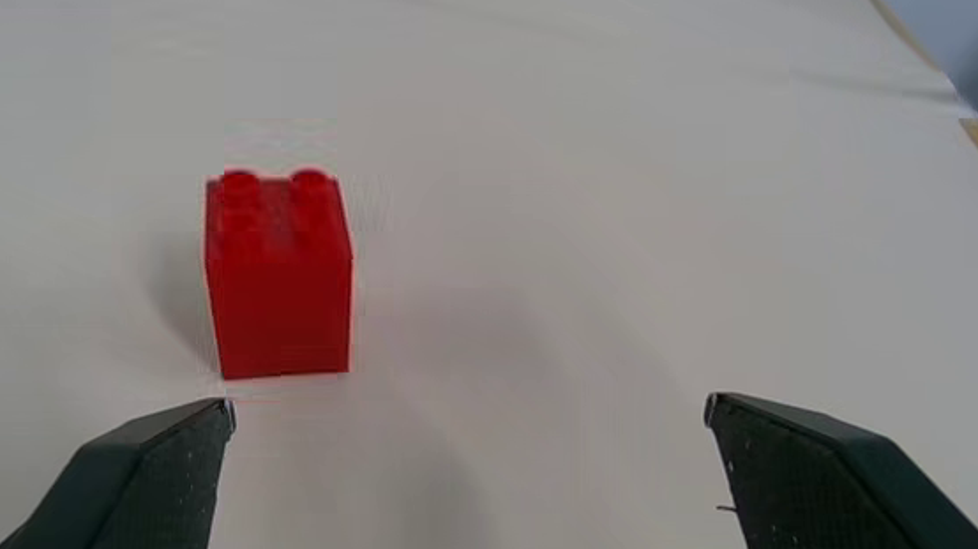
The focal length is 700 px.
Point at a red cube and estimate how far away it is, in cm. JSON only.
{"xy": [279, 248], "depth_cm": 13.8}
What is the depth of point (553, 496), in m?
0.15
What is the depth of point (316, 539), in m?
0.14
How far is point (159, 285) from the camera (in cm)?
17.0
